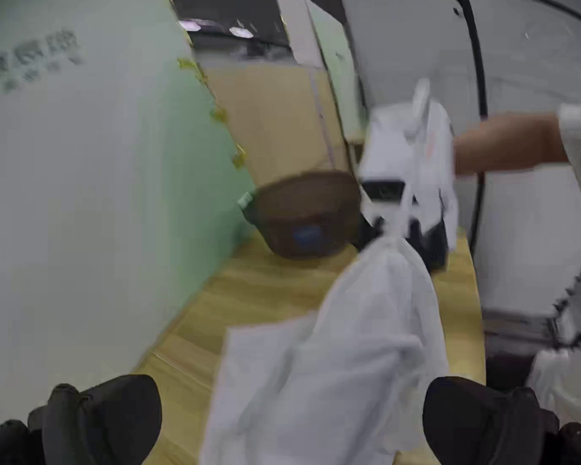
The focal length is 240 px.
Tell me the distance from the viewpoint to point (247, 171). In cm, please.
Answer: 89.3 centimetres or so.
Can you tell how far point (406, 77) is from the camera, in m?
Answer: The depth is 0.724 metres.
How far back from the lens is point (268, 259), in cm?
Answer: Its depth is about 77.8 centimetres.
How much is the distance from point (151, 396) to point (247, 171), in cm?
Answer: roughly 88.4 centimetres
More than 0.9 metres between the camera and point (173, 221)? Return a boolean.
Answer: False
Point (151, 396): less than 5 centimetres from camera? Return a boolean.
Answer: False
